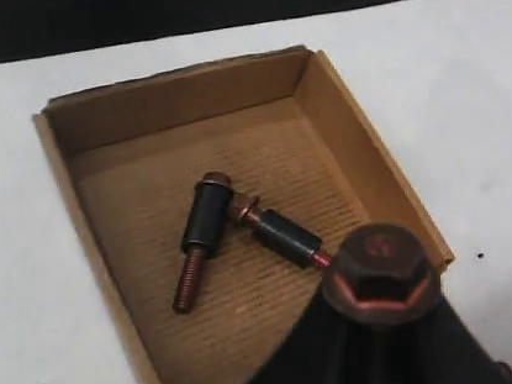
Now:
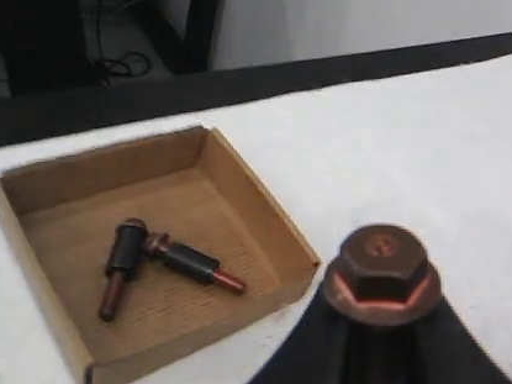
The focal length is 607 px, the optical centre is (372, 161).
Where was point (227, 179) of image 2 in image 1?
[333, 123]
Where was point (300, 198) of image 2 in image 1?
[418, 148]
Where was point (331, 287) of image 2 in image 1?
on the gripper
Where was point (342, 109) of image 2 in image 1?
[470, 25]
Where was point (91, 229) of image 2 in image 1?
[164, 179]
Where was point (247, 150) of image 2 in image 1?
[354, 77]
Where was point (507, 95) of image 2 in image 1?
out of view
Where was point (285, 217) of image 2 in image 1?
[409, 190]
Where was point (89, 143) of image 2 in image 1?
[162, 57]
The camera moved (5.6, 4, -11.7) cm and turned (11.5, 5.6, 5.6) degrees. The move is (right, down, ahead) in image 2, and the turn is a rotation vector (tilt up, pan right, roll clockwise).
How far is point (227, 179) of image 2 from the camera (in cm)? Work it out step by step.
In image 1: (333, 123)
Lens distortion: small
Without the rotation = (333, 123) rotated by (-11.5, -5.6, -5.6) degrees = (275, 253)
Disparity in y = 253 - 179 = 74 px
Pixels from centre = 253 - 161 = 92 px
Depth = (focal length * move down - pixels from centre * move ahead) / disparity = (607 * 4 - 92 * (-11.7)) / 74 = (2428 - (-1076.4)) / 74 = 3504.4 / 74 = 47.4 cm
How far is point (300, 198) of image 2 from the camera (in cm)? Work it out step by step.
In image 1: (418, 148)
Lens distortion: small
Without the rotation = (418, 148) rotated by (-11.5, -5.6, -5.6) degrees = (363, 269)
Disparity in y = 269 - 198 = 71 px
Pixels from centre = 269 - 161 = 108 px
Depth = (focal length * move down - pixels from centre * move ahead) / disparity = (607 * 4 - 108 * (-11.7)) / 71 = (2428 - (-1263.6)) / 71 = 3691.6 / 71 = 52.0 cm
